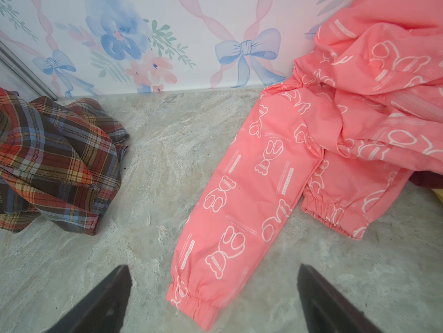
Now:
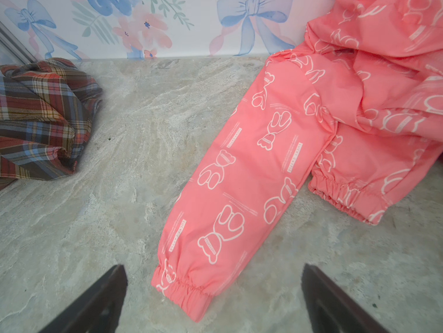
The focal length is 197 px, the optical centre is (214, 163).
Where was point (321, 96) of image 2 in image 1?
[308, 126]
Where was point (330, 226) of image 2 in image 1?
[322, 242]
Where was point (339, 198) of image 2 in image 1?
[326, 217]
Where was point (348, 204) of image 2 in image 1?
[335, 222]
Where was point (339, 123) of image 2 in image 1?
[325, 150]
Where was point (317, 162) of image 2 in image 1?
[308, 184]
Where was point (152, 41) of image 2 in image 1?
[160, 78]
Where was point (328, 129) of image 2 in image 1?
[316, 155]
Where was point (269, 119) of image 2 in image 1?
[264, 147]
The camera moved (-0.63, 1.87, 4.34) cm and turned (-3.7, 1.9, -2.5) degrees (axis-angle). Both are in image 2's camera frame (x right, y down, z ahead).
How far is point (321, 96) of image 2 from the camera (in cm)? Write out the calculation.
Same point in image 1: (308, 126)
Lens distortion: small
With the camera's turn undone = (308, 126) rotated by (3.7, -1.9, 2.5) degrees = (303, 117)
Disparity in y = 117 - 96 = 21 px
Pixels from centre = 117 - 163 = -46 px
Depth = (focal length · move down - pixels from centre · move ahead) / disparity = (197 · 1.87 - (-46) · 4.34) / 21 = (368.39 - (-199.64)) / 21 = 568.03 / 21 = 27.0 cm
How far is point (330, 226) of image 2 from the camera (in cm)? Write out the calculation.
Same point in image 1: (322, 242)
Lens distortion: small, but non-square pixels can throw off triangulation
Depth by eye ≈ 24.6 cm
